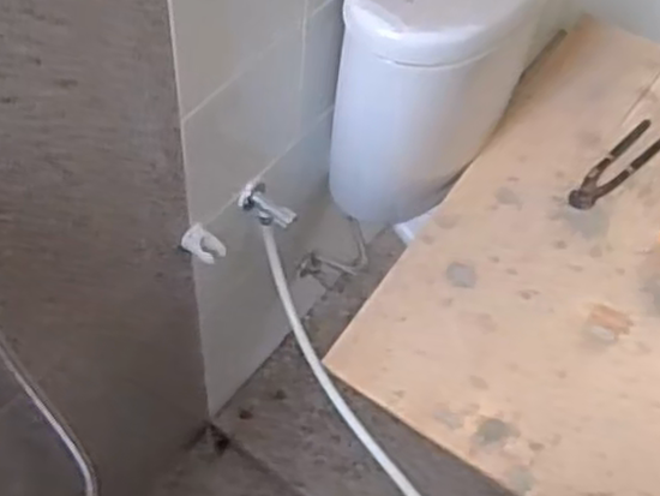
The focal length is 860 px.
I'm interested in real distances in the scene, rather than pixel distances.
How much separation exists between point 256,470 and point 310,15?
2.707 feet

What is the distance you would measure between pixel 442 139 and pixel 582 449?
428 mm

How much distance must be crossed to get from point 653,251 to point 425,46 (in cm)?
47.8

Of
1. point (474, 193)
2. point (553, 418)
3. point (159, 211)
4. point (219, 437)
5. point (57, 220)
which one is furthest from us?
point (219, 437)

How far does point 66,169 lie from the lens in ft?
2.426

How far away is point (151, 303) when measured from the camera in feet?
3.419

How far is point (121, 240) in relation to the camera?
35.02 inches

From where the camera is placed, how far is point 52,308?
84.7 cm

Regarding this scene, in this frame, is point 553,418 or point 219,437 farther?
point 219,437

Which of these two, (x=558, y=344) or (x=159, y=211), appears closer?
(x=159, y=211)

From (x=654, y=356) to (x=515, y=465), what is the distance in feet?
0.844

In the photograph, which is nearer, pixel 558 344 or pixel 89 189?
pixel 89 189

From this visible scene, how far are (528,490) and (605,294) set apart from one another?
0.962 feet

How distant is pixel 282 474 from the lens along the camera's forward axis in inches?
58.05

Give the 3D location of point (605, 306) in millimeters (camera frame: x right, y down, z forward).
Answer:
(359, 77, 1114)

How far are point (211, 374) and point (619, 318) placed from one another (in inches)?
26.57

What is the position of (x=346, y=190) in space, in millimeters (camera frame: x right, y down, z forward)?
(23, -81, 1202)

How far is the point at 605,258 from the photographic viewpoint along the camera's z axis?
117.0 cm

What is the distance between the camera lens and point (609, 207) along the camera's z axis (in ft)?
4.028

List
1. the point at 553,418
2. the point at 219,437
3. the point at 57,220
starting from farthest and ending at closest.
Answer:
the point at 219,437, the point at 553,418, the point at 57,220

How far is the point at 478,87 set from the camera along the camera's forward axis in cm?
107.9

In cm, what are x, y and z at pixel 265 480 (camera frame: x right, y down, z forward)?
(-11.0, 39.9, 147.5)

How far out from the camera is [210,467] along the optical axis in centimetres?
146.7
